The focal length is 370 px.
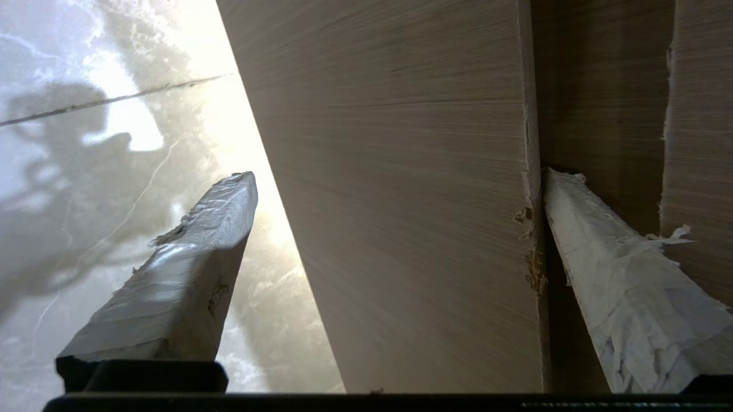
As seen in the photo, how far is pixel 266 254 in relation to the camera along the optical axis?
0.613 meters
